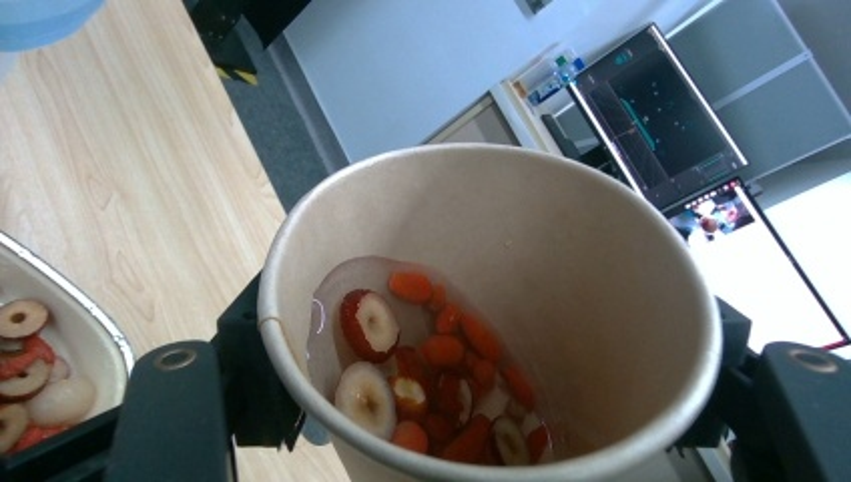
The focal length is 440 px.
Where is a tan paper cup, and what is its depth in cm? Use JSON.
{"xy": [562, 256], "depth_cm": 10.8}
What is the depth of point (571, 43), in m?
1.371
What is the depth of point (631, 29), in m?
1.530
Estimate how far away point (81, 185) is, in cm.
34.3
